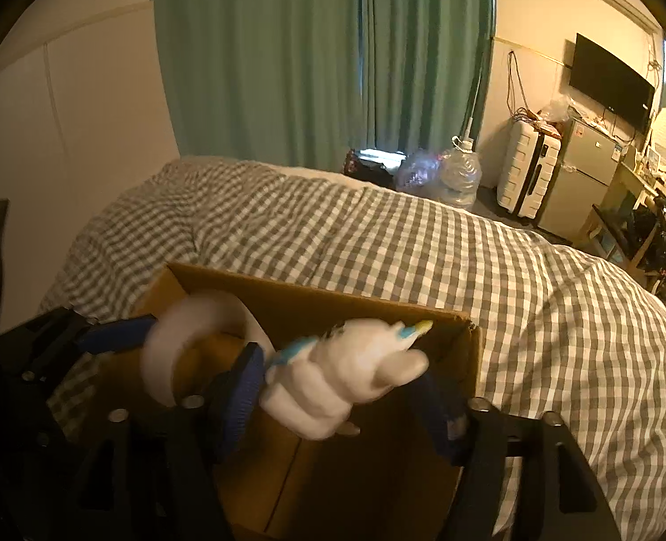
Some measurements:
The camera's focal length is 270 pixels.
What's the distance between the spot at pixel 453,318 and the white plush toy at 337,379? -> 78 mm.
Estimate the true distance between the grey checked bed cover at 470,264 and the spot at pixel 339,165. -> 1720 mm.
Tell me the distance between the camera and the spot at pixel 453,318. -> 138 mm.
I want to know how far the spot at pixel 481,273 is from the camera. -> 259 mm.
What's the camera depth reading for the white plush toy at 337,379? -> 97 mm.
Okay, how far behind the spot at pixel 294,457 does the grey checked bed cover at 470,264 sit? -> 91 mm.
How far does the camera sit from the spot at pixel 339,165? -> 1827 mm.
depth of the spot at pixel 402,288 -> 265 mm.
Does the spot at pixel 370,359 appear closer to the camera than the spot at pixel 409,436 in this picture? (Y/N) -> Y.
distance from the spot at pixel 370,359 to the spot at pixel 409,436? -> 123 mm.
